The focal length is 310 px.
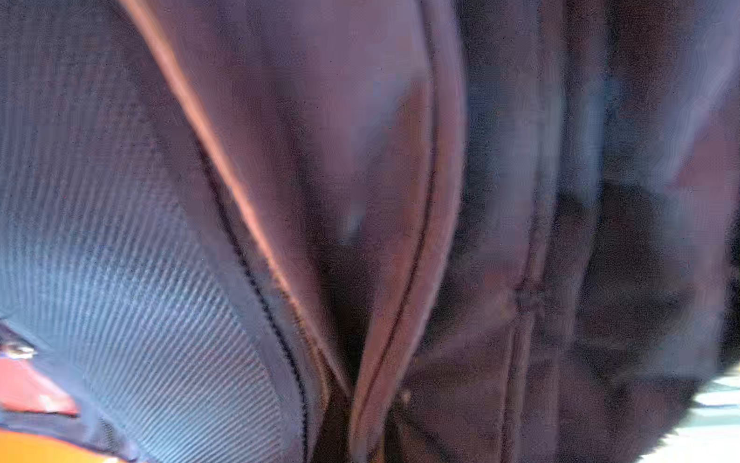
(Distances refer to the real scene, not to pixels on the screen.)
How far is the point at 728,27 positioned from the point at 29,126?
0.125 m

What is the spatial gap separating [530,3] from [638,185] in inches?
1.74

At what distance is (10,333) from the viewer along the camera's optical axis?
0.323 ft

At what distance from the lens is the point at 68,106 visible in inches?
2.14

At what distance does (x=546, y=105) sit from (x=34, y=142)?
10.0 centimetres

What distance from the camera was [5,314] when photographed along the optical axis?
9.1cm

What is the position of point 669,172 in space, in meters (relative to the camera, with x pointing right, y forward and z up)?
(0.061, 0.066, 0.011)

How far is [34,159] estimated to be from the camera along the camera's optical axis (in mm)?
59

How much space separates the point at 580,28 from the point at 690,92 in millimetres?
22

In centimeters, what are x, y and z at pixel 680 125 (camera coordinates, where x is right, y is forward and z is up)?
(5.8, 6.1, 1.9)

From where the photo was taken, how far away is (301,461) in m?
0.117

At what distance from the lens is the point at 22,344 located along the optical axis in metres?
0.102

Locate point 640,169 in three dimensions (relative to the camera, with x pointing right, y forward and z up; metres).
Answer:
(0.057, 0.068, 0.012)

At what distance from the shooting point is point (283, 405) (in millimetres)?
109

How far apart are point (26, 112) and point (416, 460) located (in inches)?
4.76

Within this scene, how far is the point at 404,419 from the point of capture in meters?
0.091

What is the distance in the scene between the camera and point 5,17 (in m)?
0.047

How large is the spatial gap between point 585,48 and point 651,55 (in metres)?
0.010
